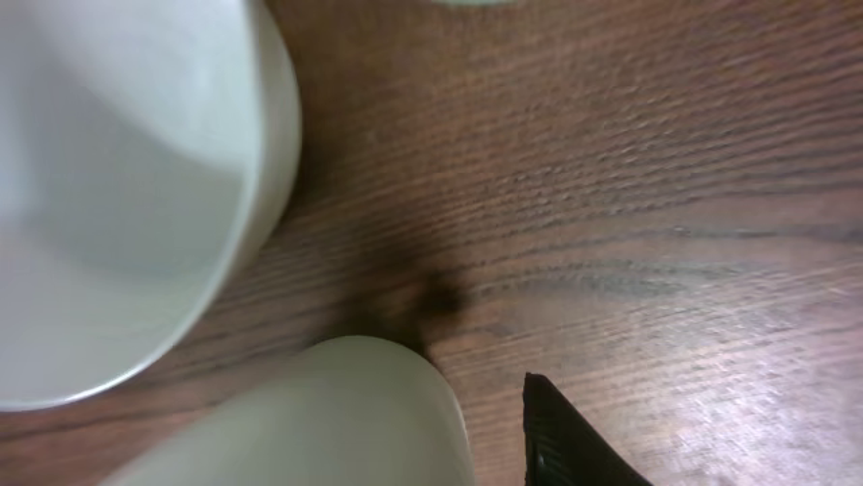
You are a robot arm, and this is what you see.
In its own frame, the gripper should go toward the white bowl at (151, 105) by 77 mm left and 55 mm up.
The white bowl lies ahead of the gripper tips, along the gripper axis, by 53 mm.
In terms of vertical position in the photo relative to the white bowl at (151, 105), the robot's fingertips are further down.
